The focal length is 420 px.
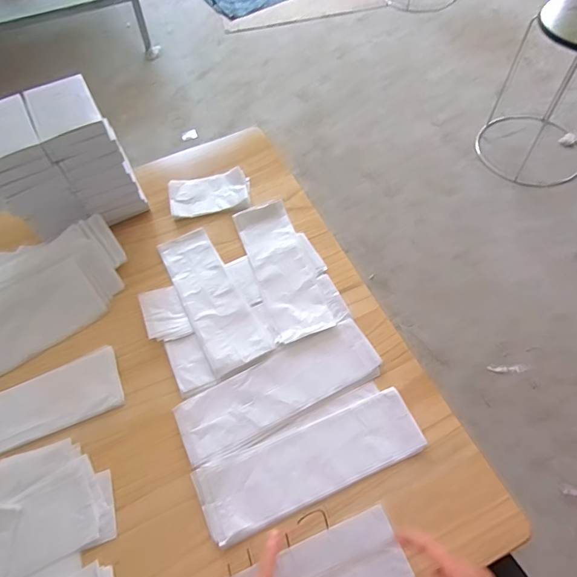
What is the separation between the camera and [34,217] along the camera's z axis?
0.601 meters

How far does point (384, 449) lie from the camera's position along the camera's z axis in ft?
1.607

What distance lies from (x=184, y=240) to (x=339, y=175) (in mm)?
808

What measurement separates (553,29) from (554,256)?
1.840 feet

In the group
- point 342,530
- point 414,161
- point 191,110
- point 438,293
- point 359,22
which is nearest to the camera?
point 342,530

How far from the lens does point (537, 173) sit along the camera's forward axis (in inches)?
49.86

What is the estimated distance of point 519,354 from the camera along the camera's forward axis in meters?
1.049

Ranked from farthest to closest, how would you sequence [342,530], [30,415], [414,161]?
[414,161], [30,415], [342,530]

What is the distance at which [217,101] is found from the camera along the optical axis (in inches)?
60.38

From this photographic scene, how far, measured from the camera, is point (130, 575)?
17.38 inches

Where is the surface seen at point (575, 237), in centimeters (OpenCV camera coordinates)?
(77.9, -13.7, 114.2)

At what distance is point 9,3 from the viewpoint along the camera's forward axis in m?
1.624

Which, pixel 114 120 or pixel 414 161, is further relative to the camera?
pixel 114 120

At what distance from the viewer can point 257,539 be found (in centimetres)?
45.6

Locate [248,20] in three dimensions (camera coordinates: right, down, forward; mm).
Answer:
(-164, -1093, 1714)

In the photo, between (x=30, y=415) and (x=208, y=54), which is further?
(x=208, y=54)

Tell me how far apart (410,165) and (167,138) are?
82.3 cm

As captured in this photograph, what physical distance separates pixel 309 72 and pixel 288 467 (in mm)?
1501

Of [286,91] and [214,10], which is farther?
[214,10]

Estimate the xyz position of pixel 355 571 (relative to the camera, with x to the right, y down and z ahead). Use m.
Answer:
(0.070, 0.294, 0.437)

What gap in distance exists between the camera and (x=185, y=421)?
1.676 feet

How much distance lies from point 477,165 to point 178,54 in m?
1.183

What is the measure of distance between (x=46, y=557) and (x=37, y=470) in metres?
0.092
